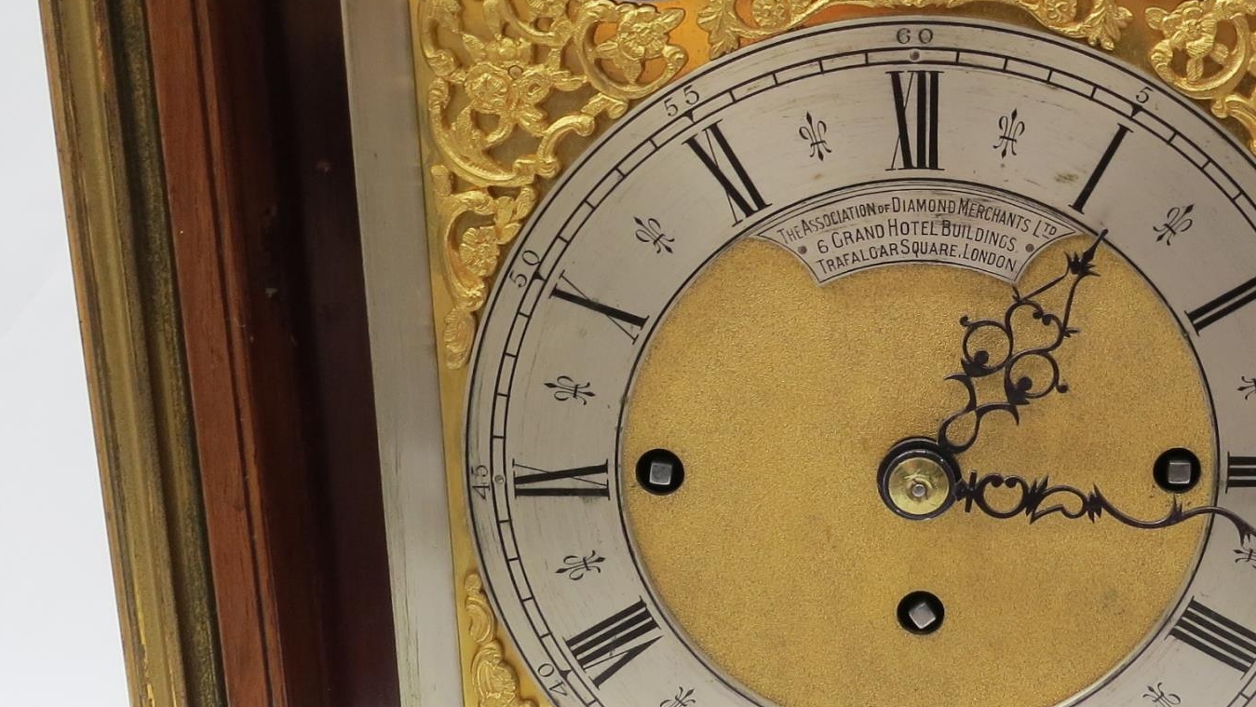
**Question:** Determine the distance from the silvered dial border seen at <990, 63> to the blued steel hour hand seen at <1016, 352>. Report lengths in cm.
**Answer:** roughly 5.4 centimetres

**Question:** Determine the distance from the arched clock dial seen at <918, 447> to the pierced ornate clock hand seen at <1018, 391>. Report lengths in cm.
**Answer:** roughly 2.1 centimetres

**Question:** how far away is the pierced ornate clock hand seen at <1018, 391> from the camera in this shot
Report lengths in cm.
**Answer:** roughly 42.1 centimetres

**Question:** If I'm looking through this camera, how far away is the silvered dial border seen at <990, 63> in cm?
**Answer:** roughly 41.3 centimetres

